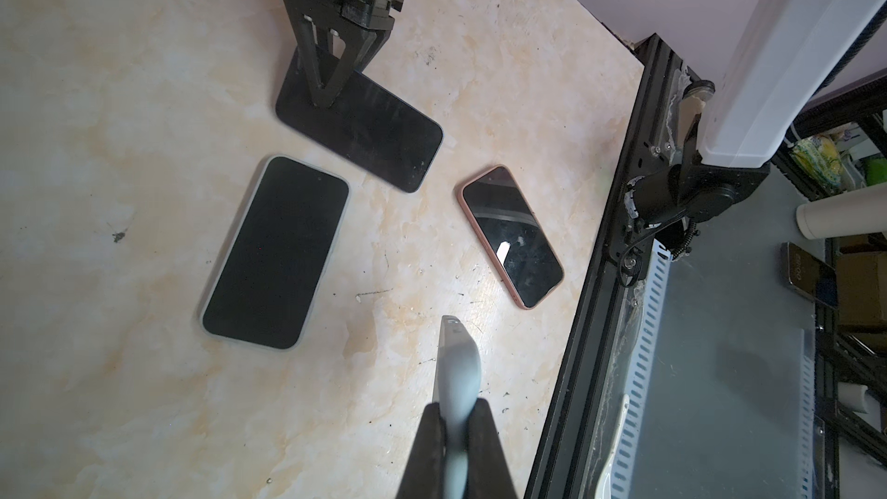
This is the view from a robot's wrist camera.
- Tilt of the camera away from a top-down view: 23 deg
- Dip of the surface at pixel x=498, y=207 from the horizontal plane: 3 deg
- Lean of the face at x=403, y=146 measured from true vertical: 89 deg
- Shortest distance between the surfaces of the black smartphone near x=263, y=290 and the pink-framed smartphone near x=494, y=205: 114 mm
